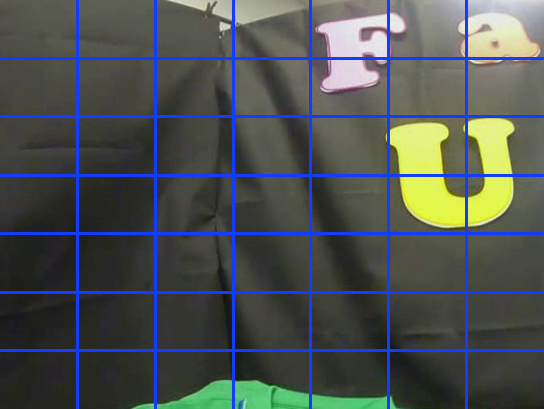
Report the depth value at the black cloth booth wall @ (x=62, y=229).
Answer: 0.676 m
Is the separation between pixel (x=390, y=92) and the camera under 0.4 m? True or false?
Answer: false
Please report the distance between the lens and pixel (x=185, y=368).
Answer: 0.769 m
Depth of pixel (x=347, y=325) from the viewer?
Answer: 0.834 m
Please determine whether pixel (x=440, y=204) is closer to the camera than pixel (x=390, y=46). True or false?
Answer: true
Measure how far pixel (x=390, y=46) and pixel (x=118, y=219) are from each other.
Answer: 0.893 m
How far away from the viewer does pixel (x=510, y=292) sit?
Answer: 0.696 m
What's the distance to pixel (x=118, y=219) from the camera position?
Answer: 0.776 m
